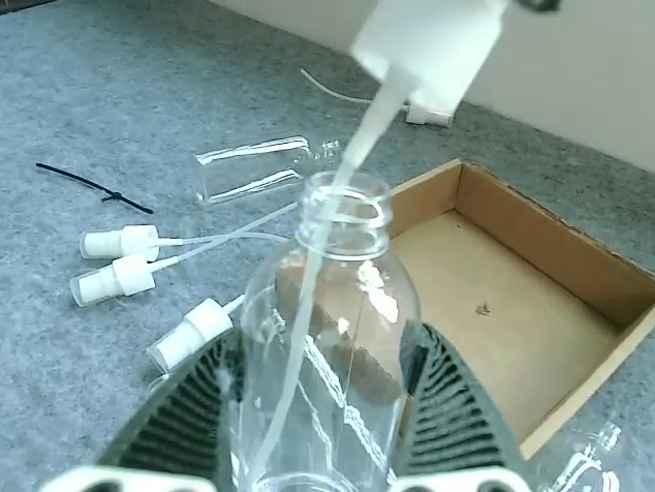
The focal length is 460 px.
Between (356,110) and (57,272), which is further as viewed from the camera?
(356,110)

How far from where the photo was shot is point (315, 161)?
0.37 meters

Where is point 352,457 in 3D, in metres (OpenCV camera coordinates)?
(0.006, 0.050, 0.111)

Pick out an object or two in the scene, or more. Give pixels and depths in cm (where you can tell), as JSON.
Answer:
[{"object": "see-through bottle", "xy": [334, 299]}, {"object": "grey carpet", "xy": [89, 90], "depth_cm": 43.8}]

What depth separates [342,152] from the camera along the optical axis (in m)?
0.39

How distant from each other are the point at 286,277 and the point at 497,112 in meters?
0.42

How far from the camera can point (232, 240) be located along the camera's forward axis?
31.4cm

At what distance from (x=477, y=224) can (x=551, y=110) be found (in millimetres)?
174

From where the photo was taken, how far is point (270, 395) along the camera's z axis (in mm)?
106

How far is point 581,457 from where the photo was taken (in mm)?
223

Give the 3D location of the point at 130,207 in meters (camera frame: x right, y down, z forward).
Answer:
(-0.138, -0.027, 0.331)

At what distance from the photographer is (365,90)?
0.47 m

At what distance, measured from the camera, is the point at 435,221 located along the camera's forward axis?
13.15 inches

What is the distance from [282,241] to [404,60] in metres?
0.22

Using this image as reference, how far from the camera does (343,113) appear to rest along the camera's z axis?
437mm

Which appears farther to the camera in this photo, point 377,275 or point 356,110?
point 356,110

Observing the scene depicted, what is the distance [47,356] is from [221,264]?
0.10 metres

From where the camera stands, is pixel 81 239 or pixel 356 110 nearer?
pixel 81 239
